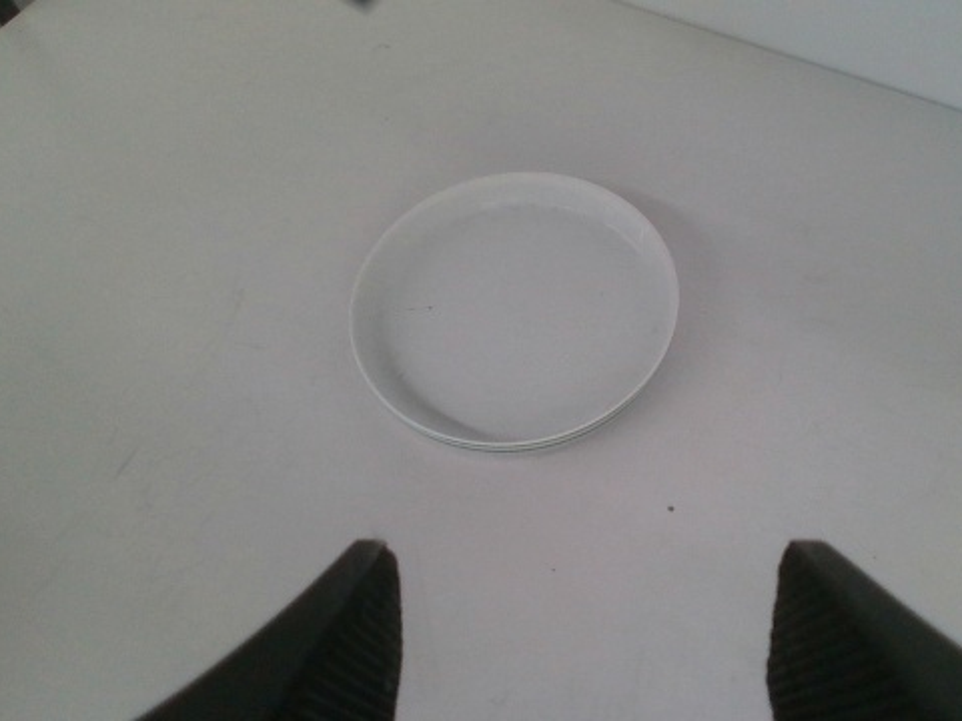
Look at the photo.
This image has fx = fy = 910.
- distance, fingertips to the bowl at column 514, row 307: 42.0 centimetres
